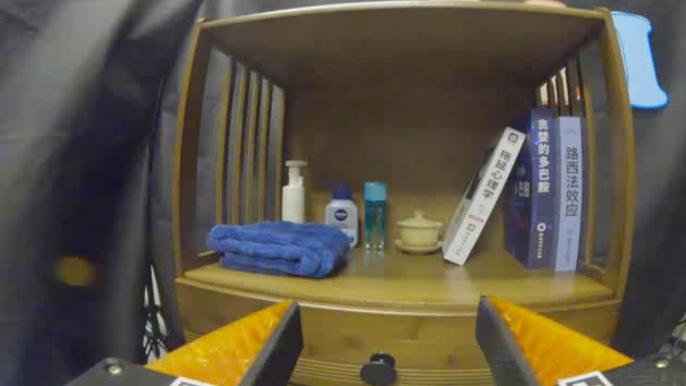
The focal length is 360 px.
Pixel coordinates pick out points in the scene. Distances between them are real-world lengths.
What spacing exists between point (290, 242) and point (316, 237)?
0.043 m

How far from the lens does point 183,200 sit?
16.65 inches

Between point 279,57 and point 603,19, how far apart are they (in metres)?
0.506

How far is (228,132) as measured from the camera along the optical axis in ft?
1.708

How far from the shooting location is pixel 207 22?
0.436 metres

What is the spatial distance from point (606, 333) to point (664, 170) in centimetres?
63.2

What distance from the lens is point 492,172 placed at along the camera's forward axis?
20.06 inches

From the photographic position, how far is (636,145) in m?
0.636

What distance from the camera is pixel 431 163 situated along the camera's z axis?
0.705 metres

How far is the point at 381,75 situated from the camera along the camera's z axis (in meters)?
0.647

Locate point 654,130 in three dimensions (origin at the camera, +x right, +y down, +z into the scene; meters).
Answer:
(0.759, -0.164, 0.617)

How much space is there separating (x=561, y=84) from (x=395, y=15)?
31.9 cm

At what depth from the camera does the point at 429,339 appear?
1.131ft

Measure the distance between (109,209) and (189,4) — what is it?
66.9 cm

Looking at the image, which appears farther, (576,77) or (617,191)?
(576,77)

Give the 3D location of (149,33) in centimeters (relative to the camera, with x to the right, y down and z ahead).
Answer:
(-51.2, -44.5, 72.9)

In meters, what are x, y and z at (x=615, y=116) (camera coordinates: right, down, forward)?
(0.311, -0.098, 0.315)

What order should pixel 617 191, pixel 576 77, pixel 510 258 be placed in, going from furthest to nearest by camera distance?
pixel 510 258 > pixel 576 77 > pixel 617 191

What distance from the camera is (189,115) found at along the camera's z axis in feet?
1.395

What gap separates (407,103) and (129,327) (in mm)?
889

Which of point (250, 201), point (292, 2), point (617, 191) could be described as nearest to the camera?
point (617, 191)

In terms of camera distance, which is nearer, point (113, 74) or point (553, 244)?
point (553, 244)

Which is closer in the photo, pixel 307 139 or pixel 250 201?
pixel 250 201
